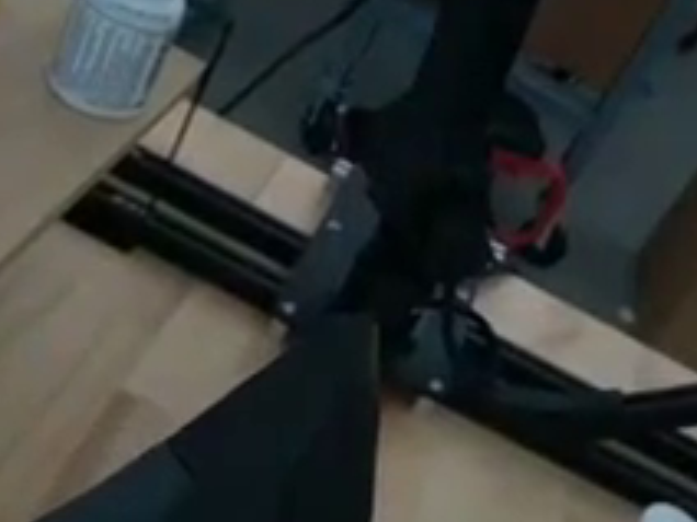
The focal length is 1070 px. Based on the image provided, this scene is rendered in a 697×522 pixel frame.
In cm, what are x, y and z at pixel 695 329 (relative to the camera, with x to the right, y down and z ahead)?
(79.1, 15.8, 236.9)

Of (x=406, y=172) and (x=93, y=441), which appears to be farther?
(x=406, y=172)

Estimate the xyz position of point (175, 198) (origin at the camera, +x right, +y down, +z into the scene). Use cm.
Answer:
(-11.6, -4.4, 74.9)

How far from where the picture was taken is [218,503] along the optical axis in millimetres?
69

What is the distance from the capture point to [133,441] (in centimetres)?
59.9

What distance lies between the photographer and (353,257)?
73.1 centimetres

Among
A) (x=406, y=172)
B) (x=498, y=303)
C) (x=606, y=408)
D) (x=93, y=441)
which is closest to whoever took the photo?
(x=93, y=441)

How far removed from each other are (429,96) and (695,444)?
0.35 metres

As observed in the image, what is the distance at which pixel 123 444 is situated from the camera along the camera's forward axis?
59.4 centimetres

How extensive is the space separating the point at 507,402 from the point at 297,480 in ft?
2.15

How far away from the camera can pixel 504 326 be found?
81.4 centimetres

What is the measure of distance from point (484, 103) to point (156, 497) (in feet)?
1.82

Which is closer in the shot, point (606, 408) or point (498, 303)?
point (606, 408)

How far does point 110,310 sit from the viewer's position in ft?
2.18

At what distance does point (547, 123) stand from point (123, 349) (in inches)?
87.50

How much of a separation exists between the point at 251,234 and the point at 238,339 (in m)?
0.09

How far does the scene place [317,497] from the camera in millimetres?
79

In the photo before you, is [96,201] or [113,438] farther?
[96,201]

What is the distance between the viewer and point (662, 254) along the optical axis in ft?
8.80

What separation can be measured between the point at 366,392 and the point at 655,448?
2.328ft

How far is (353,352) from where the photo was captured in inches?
3.77

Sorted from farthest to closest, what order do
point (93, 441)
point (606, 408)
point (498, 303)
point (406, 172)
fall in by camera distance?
point (498, 303)
point (606, 408)
point (406, 172)
point (93, 441)

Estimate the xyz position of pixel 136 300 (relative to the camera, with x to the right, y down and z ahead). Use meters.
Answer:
(-0.129, 0.023, 0.681)
